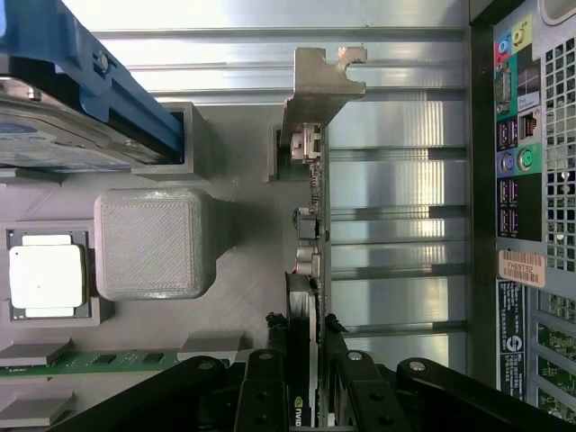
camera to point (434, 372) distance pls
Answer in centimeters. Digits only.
9.7
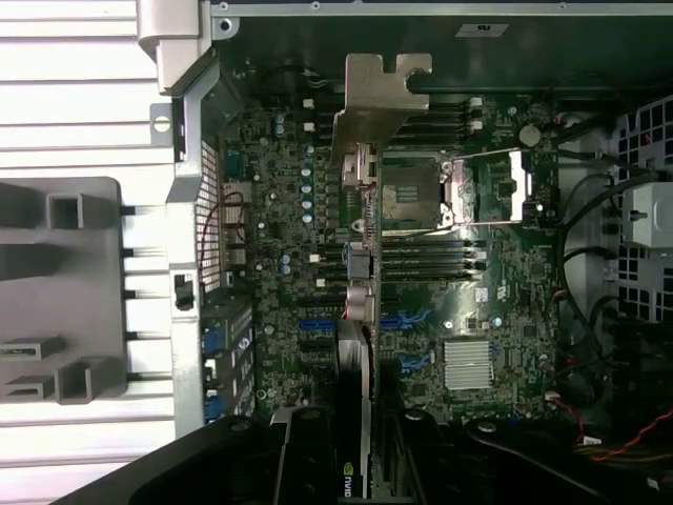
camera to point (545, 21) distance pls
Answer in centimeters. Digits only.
23.9
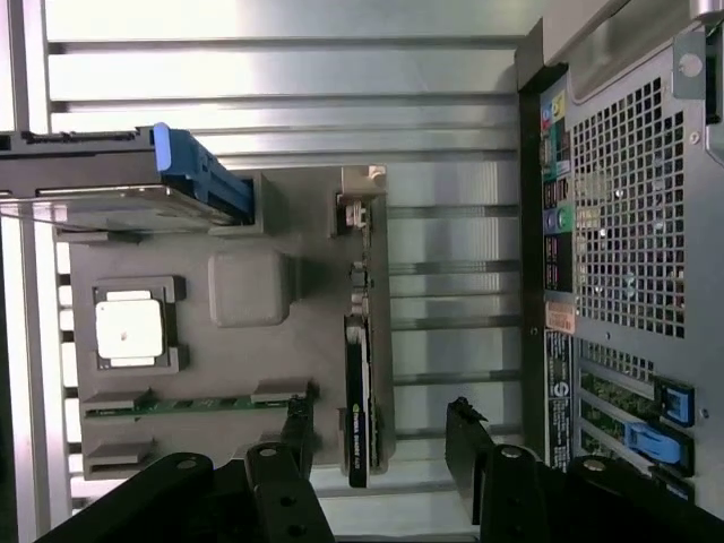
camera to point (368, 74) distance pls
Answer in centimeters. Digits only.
31.2
